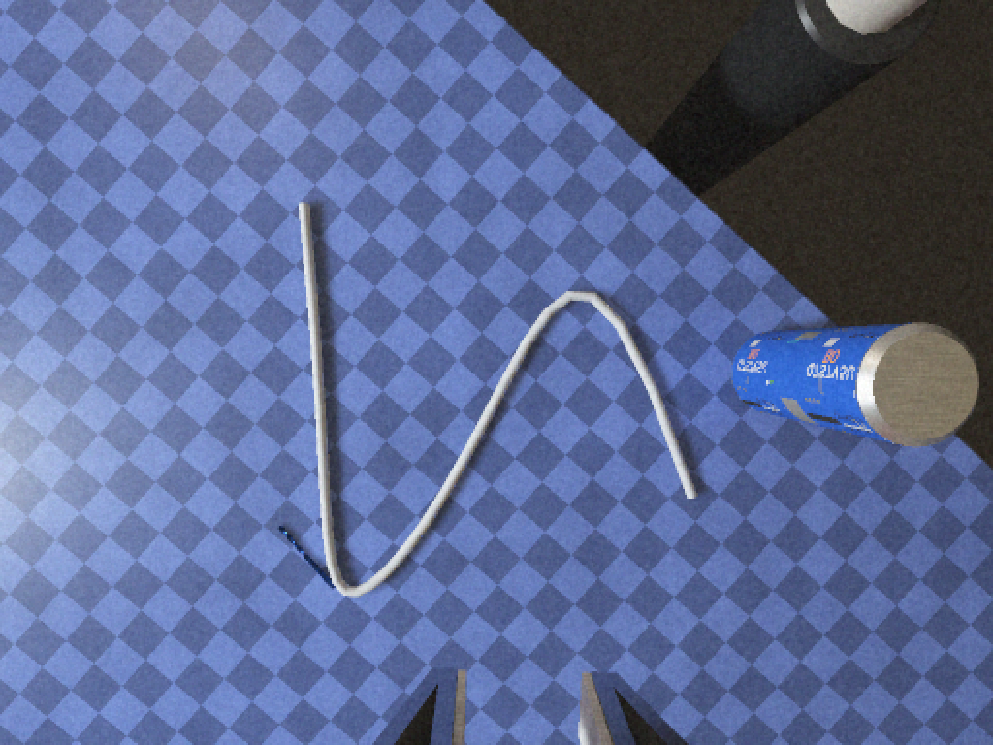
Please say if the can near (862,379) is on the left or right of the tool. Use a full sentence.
Horizontally, the can near (862,379) is offset from the gripper to the right.
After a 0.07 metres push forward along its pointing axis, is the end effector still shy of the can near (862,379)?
yes
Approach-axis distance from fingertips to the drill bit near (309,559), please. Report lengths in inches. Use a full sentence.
The forward offset of the drill bit near (309,559) from the gripper's fingertips along the tool axis is 10.5 inches.
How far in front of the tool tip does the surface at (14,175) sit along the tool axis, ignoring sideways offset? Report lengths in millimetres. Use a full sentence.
In the gripper's forward direction, the gap from the tips to the surface at (14,175) measures 274 millimetres.
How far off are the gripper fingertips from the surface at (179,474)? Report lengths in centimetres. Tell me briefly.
The surface at (179,474) sits 33.8 centimetres from the gripper's fingertips.
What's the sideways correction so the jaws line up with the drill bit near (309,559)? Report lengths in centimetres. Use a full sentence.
The side offset from the fingertips to the drill bit near (309,559) works out to 12.0 centimetres left.
